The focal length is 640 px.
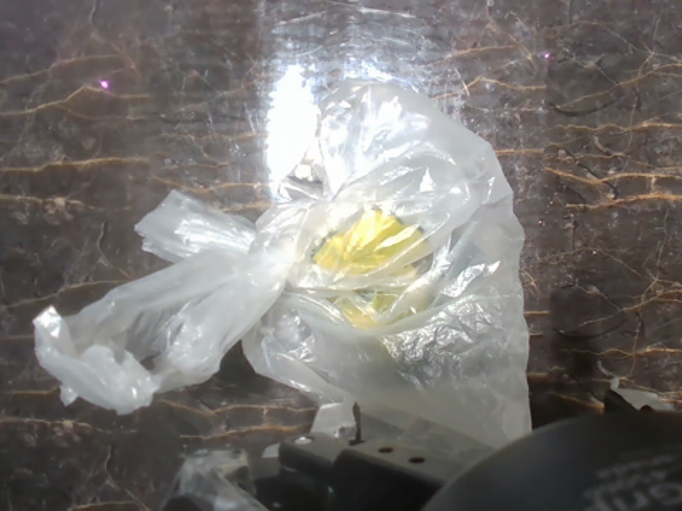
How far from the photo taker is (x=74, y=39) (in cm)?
42.9

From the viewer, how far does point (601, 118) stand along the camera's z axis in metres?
0.415

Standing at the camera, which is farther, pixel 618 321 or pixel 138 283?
pixel 618 321

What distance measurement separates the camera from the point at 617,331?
417 mm

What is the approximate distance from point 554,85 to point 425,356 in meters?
0.216

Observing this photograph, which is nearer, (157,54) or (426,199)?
(426,199)

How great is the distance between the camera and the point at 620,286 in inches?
16.40

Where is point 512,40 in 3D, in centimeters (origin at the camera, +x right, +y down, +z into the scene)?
(11.1, -14.0, 41.7)

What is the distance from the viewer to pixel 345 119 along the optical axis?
1.189 ft

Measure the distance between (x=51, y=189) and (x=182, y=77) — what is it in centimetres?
11.3

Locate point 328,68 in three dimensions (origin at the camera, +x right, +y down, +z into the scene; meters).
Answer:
(-0.008, -0.122, 0.423)

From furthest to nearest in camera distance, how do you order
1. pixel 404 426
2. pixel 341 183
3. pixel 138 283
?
pixel 341 183
pixel 404 426
pixel 138 283

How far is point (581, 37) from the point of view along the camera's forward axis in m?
0.415

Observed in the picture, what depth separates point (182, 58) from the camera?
16.78 inches

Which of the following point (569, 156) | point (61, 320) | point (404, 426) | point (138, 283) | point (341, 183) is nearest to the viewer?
point (61, 320)

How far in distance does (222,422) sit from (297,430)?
50mm

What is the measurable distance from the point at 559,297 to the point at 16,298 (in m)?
0.358

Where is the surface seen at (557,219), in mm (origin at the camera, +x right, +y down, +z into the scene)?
(142, -24, 418)

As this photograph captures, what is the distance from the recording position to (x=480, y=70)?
41.8 centimetres

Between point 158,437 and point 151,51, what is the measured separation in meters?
0.254

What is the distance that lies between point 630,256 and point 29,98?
40.6 centimetres

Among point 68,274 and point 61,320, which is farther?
point 68,274

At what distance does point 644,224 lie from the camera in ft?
1.362
